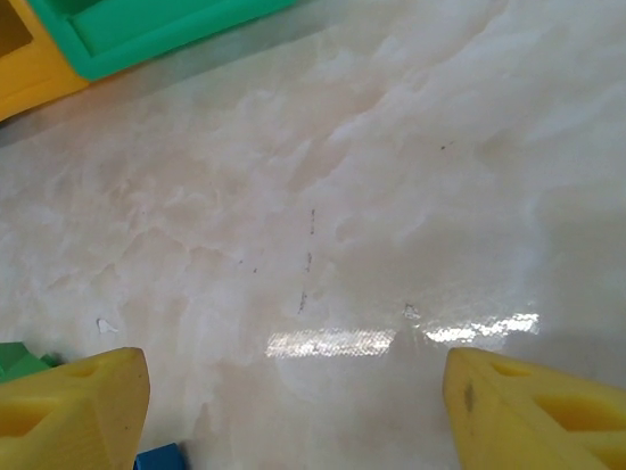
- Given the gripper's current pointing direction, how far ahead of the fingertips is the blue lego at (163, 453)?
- Close to 4.4 centimetres.
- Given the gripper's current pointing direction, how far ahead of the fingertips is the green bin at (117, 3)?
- Close to 14.0 centimetres.
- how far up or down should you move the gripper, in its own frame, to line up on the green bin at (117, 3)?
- The up/down offset of the green bin at (117, 3) from the tool axis, in the gripper frame, is 6.6 centimetres up.
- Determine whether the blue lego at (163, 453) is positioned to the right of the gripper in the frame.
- no
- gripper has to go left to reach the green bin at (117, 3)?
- yes
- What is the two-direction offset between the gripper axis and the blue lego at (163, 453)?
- The gripper should go 5.1 centimetres left and 9.0 centimetres down.
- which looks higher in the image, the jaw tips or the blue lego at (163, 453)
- The jaw tips are higher in the image.
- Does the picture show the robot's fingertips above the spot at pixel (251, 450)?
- Yes.
